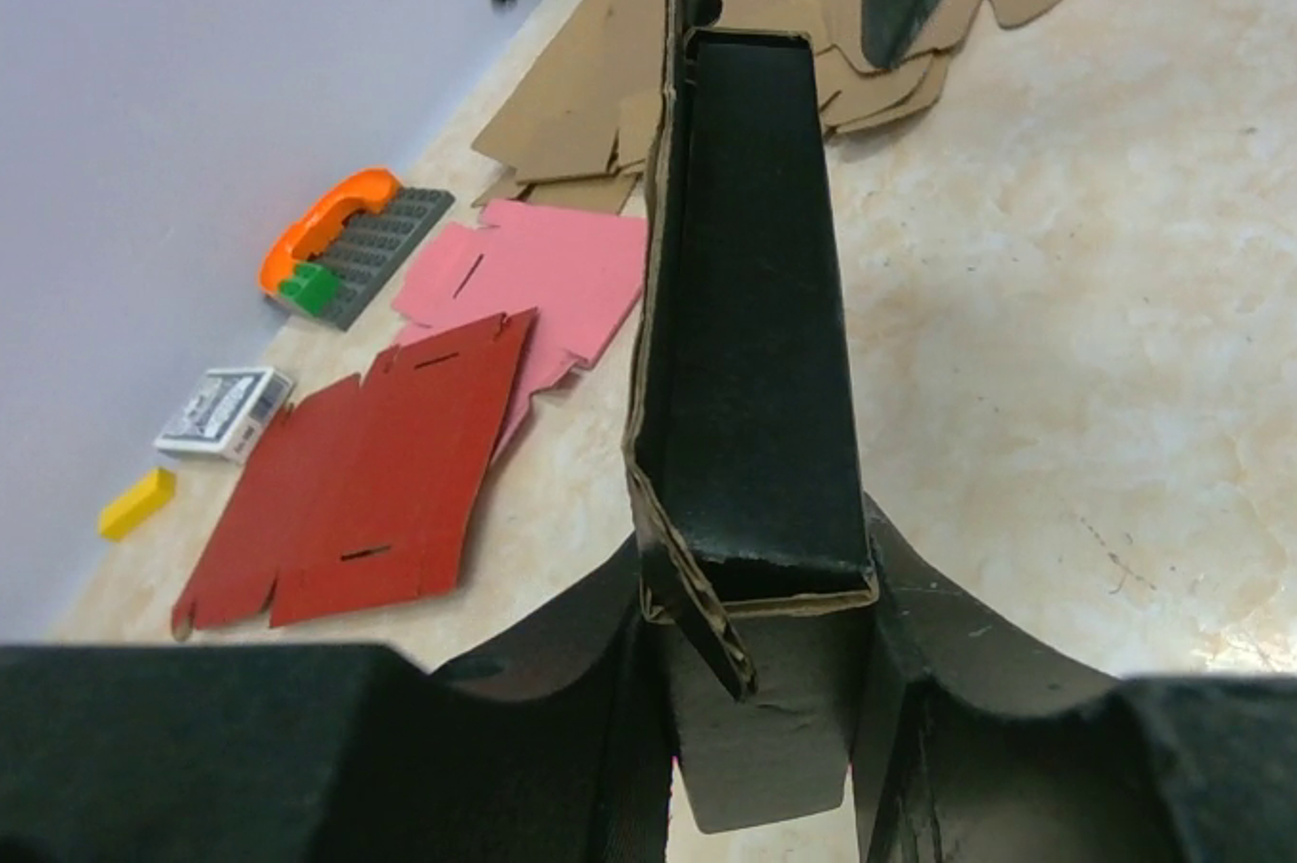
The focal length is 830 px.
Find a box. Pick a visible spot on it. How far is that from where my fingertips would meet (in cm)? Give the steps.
Where the fingertips would meet: at (767, 512), depth ≈ 14.9 cm
Box: at (216, 428), depth ≈ 53.2 cm
Ahead = object depth - fingertip depth = 53.2 - 14.9 = 38.3 cm
Right of the fingertips ≈ -35.8 cm
Down from the fingertips ≈ -0.4 cm
Distance = √(ahead² + right² + down²) = √(38.3² + (-35.8)² + (-0.4)²) = 52.4 cm
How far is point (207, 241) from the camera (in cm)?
59.7
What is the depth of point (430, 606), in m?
0.382
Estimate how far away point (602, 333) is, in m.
0.433
